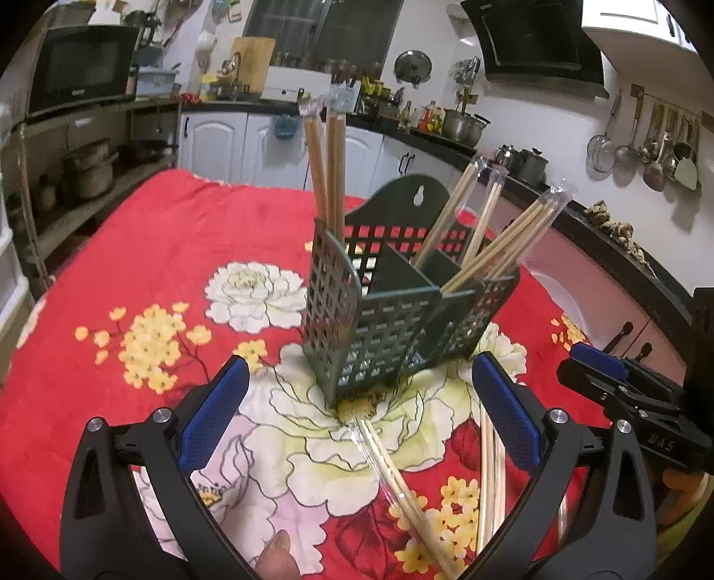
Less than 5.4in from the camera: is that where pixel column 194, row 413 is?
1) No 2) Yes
2
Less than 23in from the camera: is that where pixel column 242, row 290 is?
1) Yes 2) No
1
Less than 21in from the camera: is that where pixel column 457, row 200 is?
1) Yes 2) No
1
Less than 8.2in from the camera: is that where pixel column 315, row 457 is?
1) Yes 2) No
1
